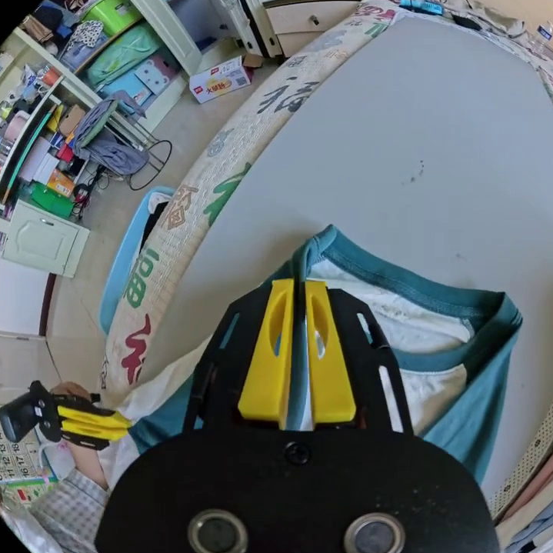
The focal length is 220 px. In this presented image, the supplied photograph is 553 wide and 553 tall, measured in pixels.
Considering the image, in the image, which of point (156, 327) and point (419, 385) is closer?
point (419, 385)

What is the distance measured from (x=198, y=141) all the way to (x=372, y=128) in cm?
147.9

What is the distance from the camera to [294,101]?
14.07 inches

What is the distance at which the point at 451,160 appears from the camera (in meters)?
0.223

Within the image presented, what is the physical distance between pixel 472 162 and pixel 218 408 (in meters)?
0.400

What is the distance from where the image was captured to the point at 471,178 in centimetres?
20.8

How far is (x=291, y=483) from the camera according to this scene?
0.036 m

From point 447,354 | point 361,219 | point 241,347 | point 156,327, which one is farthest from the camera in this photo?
point 156,327

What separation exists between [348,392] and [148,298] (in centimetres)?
38.7

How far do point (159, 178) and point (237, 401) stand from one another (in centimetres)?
176.6

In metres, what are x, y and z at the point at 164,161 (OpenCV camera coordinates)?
(-0.869, -0.875, 1.448)

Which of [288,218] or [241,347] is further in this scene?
[288,218]

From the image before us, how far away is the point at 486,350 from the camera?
0.151 meters

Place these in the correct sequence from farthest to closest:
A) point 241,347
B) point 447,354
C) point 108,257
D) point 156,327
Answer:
point 108,257 → point 156,327 → point 447,354 → point 241,347

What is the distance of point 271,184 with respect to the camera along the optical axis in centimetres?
30.3

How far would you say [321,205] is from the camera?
0.873 ft

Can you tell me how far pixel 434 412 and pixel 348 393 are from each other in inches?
7.98

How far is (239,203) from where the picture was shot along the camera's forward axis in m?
0.316

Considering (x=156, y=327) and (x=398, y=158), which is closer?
(x=398, y=158)

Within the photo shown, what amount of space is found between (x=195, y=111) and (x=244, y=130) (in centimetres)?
171.6

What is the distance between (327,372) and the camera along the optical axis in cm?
6.8

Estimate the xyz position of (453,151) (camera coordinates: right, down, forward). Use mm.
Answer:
(254, -193, 224)

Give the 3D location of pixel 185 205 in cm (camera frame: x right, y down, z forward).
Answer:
(-17.3, -13.3, 38.6)
